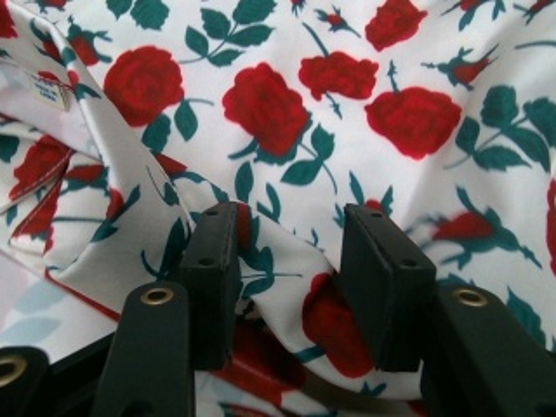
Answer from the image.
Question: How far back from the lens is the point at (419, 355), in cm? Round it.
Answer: 8

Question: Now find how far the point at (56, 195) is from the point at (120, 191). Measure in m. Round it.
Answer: 0.05

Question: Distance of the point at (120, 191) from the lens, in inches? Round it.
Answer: 3

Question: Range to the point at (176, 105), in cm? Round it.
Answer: 14

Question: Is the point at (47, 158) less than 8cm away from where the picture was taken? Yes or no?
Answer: No.

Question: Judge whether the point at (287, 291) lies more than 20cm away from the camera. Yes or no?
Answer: No.

